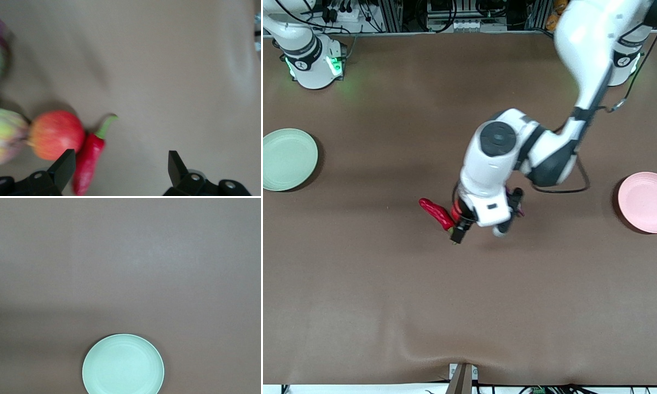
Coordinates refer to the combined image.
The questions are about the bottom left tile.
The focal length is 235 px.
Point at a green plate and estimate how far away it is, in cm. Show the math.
Pixel: (123, 371)
Edges: (82, 372), (164, 372)
Span in pixels = 164 − 82 = 82 px
Actual span ≈ 22.7 cm
Distance = focal length × actual span / span in pixels = 235 × 22.7 / 82 = 65.1 cm
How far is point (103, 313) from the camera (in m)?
0.630
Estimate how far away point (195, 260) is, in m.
0.611
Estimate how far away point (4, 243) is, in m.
0.583
